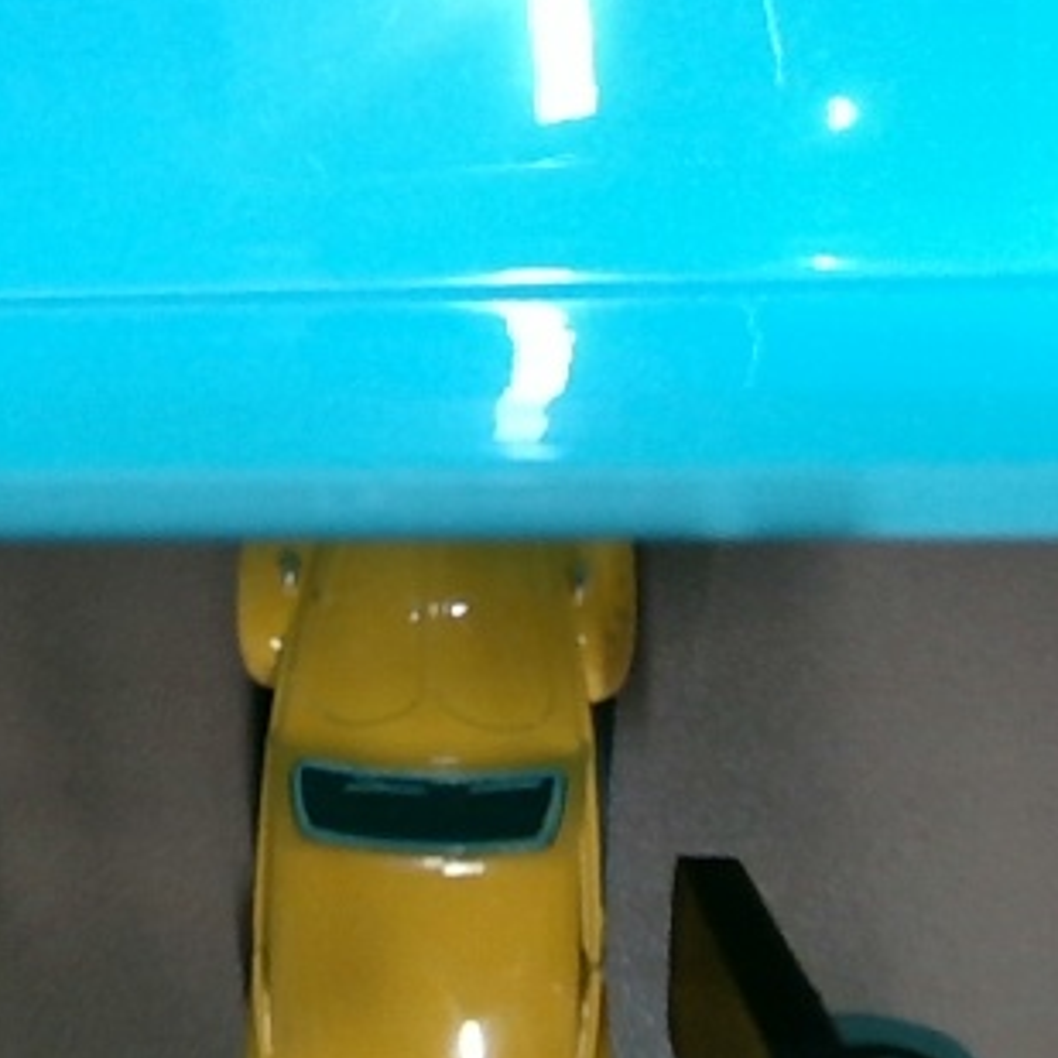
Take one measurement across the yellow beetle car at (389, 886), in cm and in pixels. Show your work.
Actual span ≈ 4.0 cm
Edge pixels: (255, 886), (600, 886)
Apparent span = 600 - 255 = 345 px
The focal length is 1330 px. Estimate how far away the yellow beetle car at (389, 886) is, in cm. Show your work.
Depth = focal length * actual span / apparent span = 1330 * 4.0 / 345 = 15.4 cm
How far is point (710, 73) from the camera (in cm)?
16.3
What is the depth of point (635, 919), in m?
0.178
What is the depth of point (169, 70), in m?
0.168
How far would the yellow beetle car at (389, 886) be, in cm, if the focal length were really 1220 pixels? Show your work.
Depth = focal length * actual span / apparent span = 1220 * 4.0 / 345 = 14.1 cm
